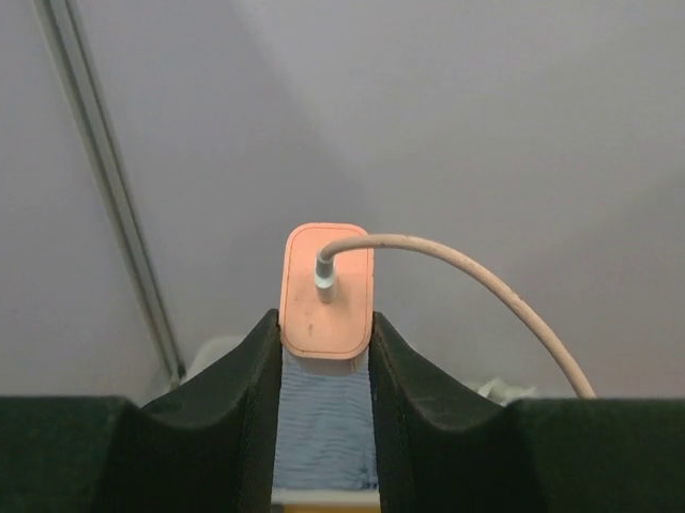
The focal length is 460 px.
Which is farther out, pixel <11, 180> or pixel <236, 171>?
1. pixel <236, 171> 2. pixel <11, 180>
1.
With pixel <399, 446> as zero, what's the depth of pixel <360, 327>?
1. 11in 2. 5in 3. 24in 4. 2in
4.
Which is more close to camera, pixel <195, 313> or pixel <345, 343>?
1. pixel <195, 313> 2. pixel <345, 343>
2.
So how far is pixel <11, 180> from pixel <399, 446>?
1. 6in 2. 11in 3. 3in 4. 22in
4.
